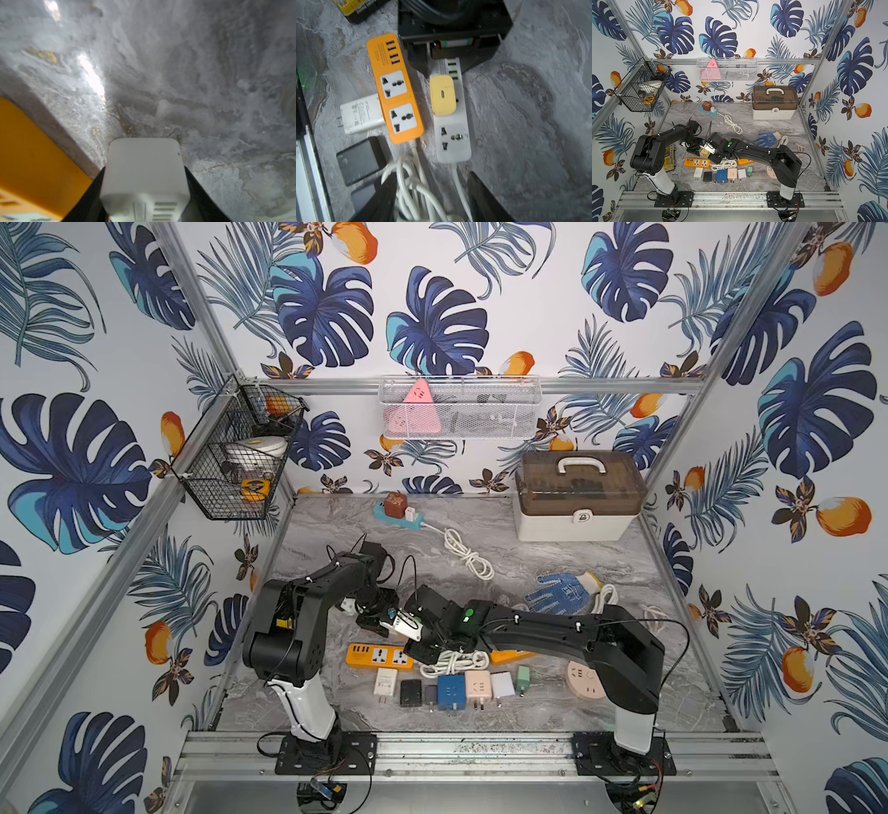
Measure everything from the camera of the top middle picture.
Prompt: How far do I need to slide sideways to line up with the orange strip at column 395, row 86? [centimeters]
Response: Approximately 6.0 cm left.

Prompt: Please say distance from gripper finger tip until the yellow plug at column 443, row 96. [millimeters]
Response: Something like 82 mm.

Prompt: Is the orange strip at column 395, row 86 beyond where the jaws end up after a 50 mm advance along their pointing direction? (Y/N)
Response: Y

